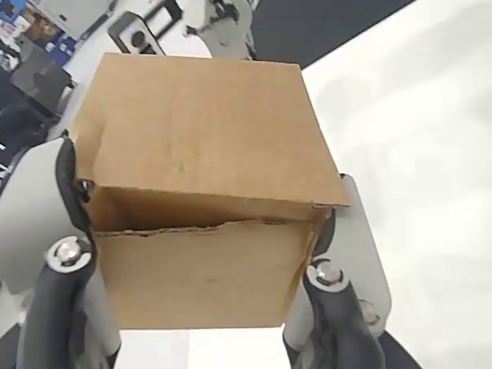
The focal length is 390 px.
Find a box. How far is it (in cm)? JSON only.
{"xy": [208, 166], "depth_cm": 11.0}
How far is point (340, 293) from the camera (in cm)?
8.8
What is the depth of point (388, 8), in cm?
120.2
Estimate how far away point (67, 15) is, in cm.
616.8
